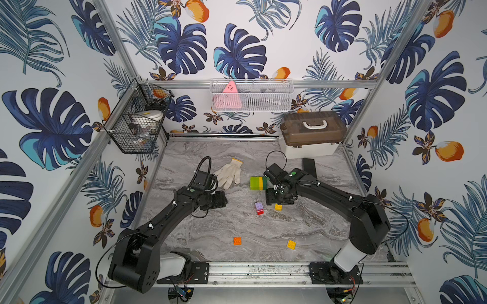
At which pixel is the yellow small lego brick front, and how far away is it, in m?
(291, 244), 0.828 m
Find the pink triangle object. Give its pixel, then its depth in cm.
(230, 98), 88.5 cm
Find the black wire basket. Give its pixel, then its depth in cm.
(136, 121), 81.8 cm
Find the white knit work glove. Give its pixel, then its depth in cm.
(224, 176), 105.3 cm
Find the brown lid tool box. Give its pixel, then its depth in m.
(301, 128), 1.014 m
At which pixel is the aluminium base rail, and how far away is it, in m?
(191, 275), 0.750 m
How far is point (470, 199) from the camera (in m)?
0.56
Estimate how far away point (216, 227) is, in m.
0.88
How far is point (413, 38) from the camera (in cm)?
77.0
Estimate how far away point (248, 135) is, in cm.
130.3
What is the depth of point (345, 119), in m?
1.16
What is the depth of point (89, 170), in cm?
62.2
